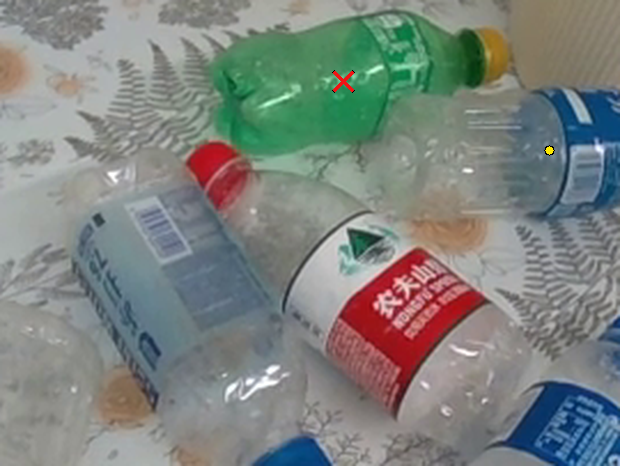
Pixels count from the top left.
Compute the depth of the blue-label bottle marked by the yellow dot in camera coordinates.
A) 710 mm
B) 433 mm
B
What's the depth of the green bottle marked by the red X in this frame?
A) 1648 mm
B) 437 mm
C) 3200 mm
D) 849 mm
B
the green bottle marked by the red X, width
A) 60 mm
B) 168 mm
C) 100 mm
A
